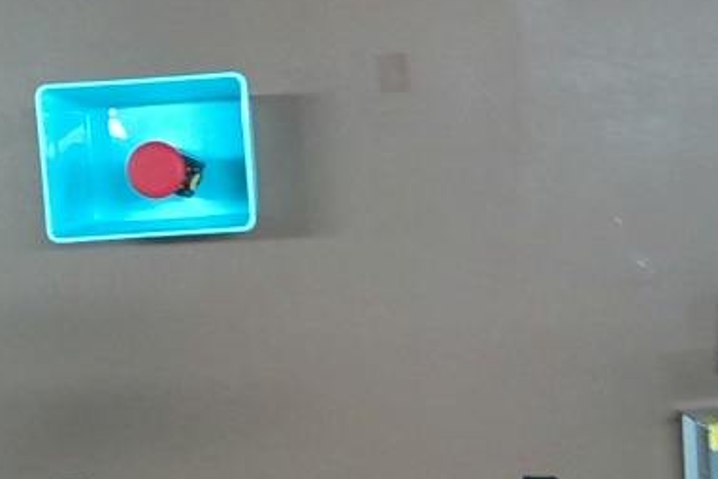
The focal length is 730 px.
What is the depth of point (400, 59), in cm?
56.6
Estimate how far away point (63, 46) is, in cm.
56.5
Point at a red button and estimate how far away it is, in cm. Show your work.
Pixel: (153, 172)
Edge pixels: (149, 199), (175, 147)
Apparent size = sqrt((175 - 149)**2 + (199 - 147)**2) = 58 px
Actual size ~ 4.0 cm
Distance = focal length * actual size / apparent size = 730 * 4.0 / 58 = 50.3 cm
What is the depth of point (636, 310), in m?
0.582
